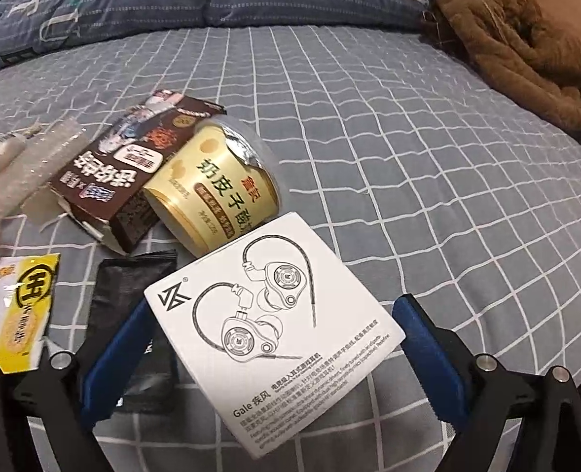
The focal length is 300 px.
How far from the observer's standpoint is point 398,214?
0.846 feet

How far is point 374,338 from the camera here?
10.1 centimetres

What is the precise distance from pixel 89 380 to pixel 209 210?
123 mm

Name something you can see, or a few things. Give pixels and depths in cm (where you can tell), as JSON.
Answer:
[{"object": "white earphone box", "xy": [274, 318], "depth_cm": 10.0}, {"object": "yellow cup", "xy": [215, 190], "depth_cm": 17.1}, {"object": "brown carton", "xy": [127, 171], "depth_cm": 19.5}, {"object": "black sachet", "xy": [119, 291], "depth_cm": 17.9}, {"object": "yellow snack wrapper", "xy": [18, 304]}]

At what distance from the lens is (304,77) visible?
0.412m

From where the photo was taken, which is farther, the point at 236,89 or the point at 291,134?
the point at 236,89

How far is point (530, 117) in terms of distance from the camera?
16.66 inches

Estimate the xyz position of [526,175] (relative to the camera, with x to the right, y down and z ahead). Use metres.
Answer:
(0.307, -0.071, 0.300)

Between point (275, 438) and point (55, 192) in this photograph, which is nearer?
point (275, 438)

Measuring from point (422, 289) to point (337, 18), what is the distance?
28.56 inches

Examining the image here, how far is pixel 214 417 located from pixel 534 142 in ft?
1.800

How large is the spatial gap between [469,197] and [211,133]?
0.826ft

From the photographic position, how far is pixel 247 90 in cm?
37.0

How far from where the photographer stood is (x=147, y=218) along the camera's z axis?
0.211 metres

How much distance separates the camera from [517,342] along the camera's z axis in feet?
0.580

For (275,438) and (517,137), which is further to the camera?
(517,137)

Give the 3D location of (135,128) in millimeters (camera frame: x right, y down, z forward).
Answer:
(-132, -90, 225)

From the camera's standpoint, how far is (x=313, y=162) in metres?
0.286
